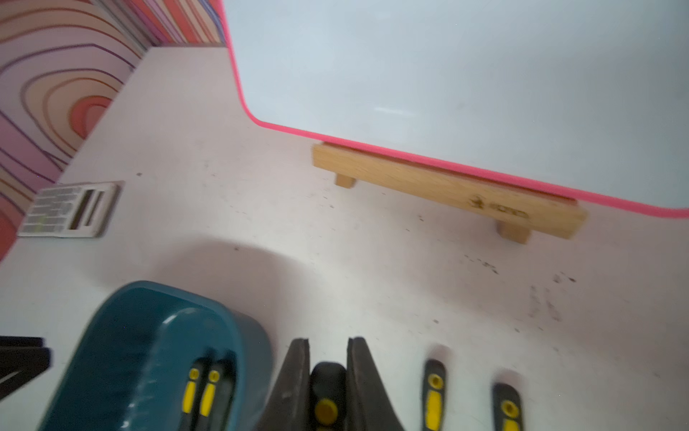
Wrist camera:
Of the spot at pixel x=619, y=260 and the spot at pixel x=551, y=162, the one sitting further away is the spot at pixel x=619, y=260.
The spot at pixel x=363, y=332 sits 20.7 cm from the camera.
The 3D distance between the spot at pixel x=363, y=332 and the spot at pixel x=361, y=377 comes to 14.7 cm.
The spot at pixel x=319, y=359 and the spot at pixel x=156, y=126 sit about 42.7 cm from each other.
